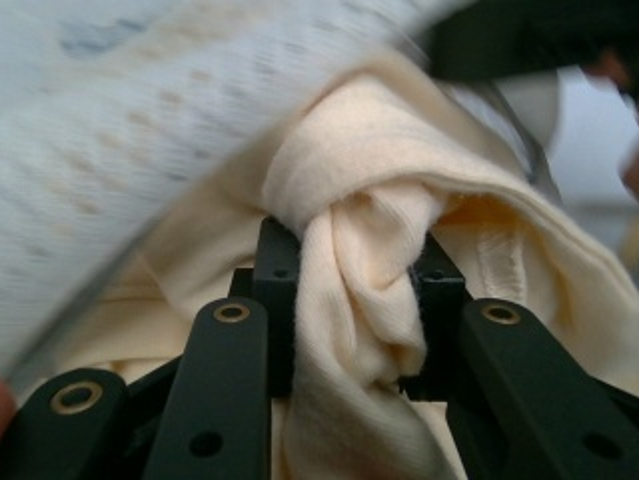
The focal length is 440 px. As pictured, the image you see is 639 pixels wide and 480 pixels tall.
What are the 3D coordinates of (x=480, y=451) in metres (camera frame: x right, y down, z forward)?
(0.024, 0.032, 0.067)

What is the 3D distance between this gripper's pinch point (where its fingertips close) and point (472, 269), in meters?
0.037

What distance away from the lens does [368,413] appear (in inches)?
3.19

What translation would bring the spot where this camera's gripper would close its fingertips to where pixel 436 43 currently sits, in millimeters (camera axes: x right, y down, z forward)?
(27, -54, 3)

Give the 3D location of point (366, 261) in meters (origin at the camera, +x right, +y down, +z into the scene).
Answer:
(0.010, 0.004, 0.091)

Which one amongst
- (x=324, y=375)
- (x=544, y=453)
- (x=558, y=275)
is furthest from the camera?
(x=558, y=275)

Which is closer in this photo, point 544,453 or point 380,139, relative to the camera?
point 544,453

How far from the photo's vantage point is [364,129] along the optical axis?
0.097 metres

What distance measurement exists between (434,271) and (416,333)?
1.3 cm

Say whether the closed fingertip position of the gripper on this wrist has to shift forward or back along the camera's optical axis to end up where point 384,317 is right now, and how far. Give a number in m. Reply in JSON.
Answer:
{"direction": "back", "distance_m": 0.028}

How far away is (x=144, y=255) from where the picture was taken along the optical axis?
0.480 feet

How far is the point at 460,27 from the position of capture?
127 millimetres

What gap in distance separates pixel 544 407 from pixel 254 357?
0.040 m

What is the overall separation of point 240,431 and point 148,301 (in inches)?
4.33

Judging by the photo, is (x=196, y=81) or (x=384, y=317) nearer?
(x=384, y=317)

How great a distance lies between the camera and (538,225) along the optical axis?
0.319 feet

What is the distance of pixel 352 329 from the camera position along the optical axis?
0.085 m

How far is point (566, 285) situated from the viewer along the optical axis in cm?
10.6

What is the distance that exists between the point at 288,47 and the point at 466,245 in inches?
2.66

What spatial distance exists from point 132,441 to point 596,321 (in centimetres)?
10.0

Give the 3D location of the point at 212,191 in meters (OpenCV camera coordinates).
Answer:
(-0.038, -0.017, 0.151)

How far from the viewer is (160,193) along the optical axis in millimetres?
126

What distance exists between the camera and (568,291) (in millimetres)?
106

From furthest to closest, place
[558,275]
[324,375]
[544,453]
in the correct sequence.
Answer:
[558,275], [324,375], [544,453]

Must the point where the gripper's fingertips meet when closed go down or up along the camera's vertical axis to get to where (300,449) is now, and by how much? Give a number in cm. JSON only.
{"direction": "down", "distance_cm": 4.0}

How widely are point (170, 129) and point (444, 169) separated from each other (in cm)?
7.2
